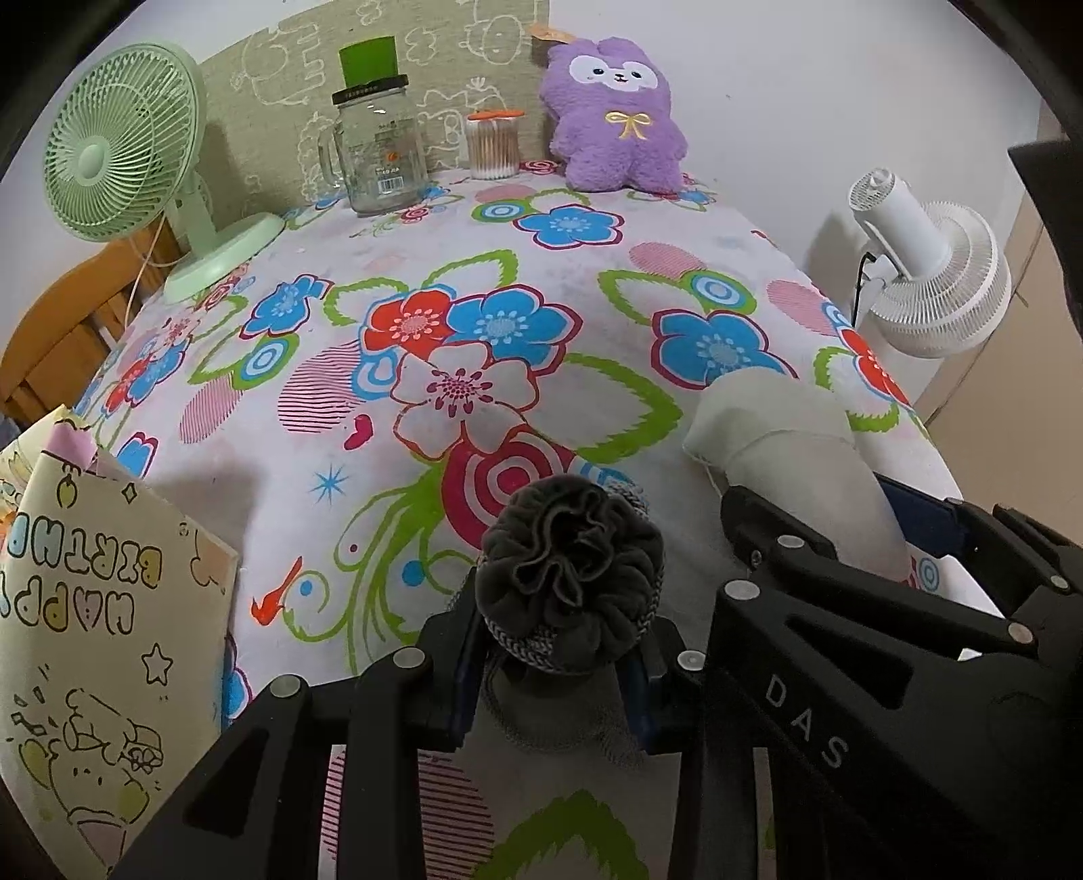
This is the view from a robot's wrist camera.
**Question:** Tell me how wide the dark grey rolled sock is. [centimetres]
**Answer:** 3.8

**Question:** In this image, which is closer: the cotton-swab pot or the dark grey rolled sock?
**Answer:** dark grey rolled sock

